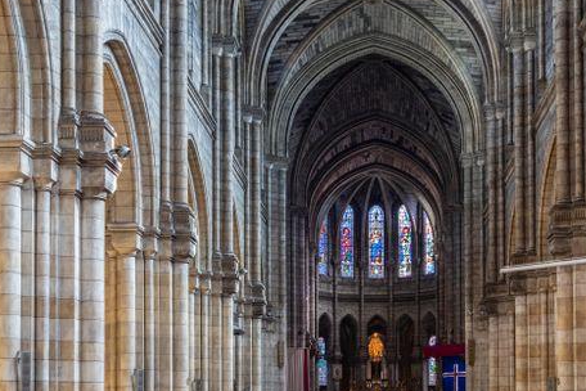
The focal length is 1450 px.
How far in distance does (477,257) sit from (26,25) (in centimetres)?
4274

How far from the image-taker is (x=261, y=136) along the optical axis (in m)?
58.0

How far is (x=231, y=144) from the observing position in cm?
4680

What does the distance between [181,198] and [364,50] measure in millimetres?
29959

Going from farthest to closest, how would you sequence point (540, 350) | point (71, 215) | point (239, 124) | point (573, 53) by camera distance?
1. point (239, 124)
2. point (540, 350)
3. point (573, 53)
4. point (71, 215)

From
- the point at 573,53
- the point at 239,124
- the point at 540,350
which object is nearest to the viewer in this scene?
the point at 573,53

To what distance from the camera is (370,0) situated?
57987 mm

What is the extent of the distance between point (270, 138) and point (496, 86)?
42.6 feet

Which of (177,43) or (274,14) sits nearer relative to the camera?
(177,43)

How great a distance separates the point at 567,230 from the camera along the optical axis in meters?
32.9

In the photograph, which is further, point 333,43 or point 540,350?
point 333,43

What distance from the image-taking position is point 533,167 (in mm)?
43540

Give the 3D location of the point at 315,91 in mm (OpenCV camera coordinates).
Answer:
(1057, -4868, 68348)

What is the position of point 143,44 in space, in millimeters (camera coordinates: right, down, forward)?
(-3243, -3273, 31544)

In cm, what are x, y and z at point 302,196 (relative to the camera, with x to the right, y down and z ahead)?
(50, 3, 7450)

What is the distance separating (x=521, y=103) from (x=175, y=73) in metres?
14.7

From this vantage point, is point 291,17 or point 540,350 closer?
point 540,350

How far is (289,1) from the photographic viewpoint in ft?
178

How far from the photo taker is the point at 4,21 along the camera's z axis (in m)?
21.1

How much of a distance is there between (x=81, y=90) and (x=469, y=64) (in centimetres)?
3739

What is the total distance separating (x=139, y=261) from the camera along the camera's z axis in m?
31.2

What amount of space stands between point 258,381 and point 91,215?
33.6 metres

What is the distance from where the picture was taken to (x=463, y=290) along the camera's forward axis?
76758 mm
